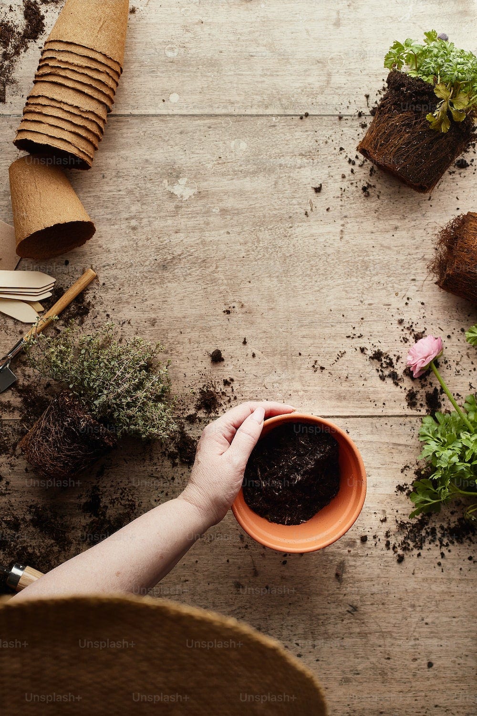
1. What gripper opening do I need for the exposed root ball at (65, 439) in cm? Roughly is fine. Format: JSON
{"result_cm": 9}
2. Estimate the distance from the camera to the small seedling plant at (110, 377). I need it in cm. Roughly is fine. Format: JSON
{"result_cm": 74}
